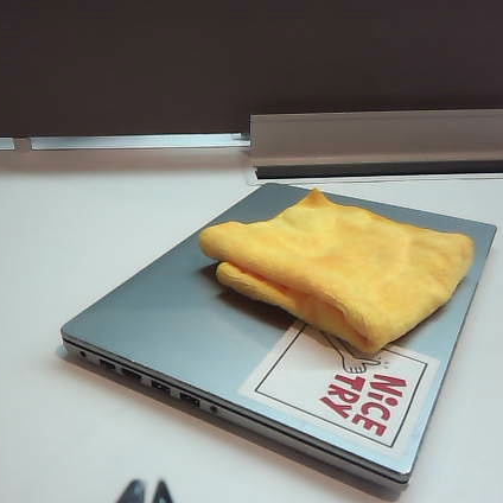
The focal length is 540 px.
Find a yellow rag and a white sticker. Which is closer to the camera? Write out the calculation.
Yellow rag: at (358, 273), depth ≈ 37.4 cm
White sticker: at (361, 396), depth ≈ 30.0 cm
Compare the depths: 30.0 < 37.4
Closer to the camera: white sticker
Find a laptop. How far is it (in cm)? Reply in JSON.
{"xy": [223, 352], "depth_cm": 33.4}
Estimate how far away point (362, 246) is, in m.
0.406
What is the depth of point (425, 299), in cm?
35.4
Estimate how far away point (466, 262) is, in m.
0.392
